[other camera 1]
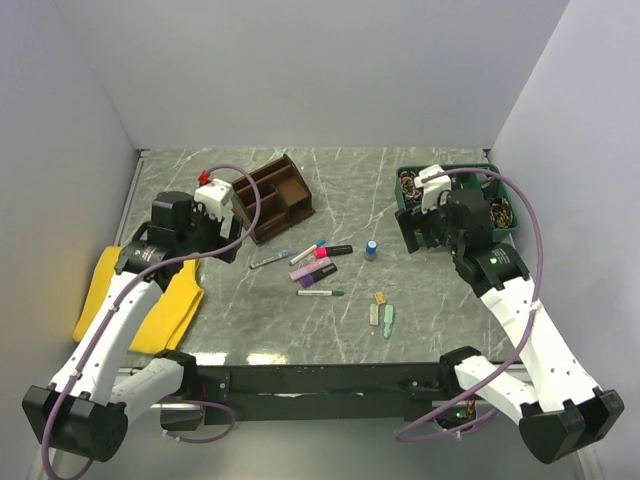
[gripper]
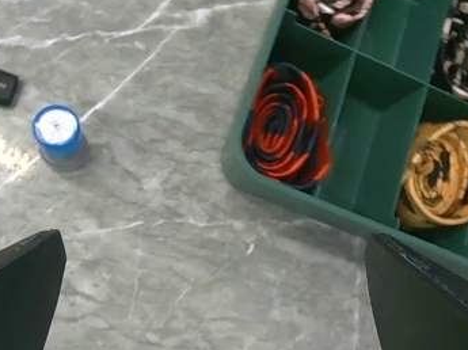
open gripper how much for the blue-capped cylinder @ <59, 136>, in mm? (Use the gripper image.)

Around 27 millimeters.

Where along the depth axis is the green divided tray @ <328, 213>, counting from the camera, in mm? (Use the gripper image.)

Around 349 millimeters.

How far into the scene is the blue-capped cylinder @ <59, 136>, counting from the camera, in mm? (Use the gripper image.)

Around 317 millimeters.

